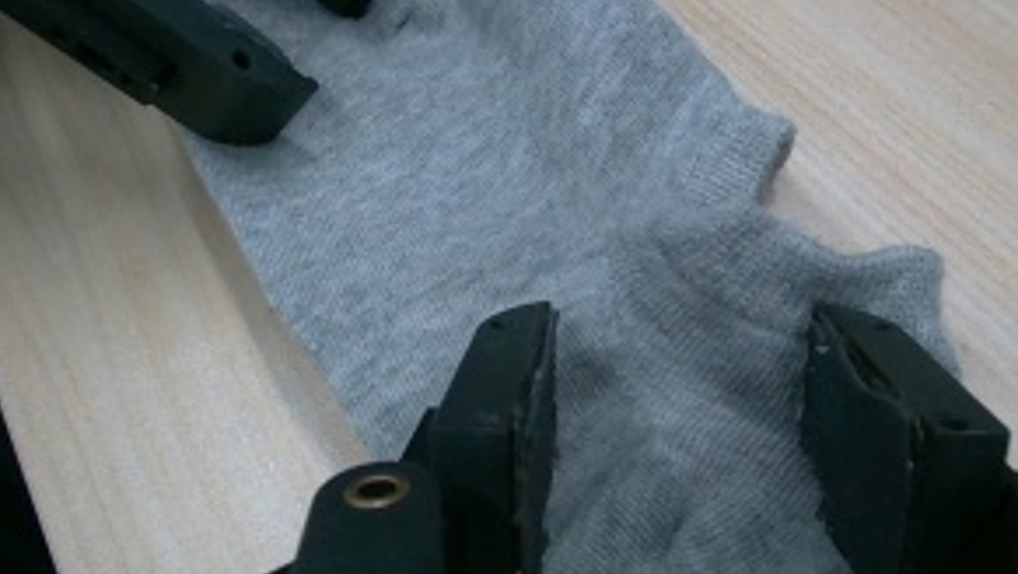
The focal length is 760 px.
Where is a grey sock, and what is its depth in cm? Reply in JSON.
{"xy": [526, 155], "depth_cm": 11.9}
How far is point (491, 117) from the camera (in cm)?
12.6
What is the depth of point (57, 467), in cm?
12.2
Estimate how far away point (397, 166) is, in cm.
12.4
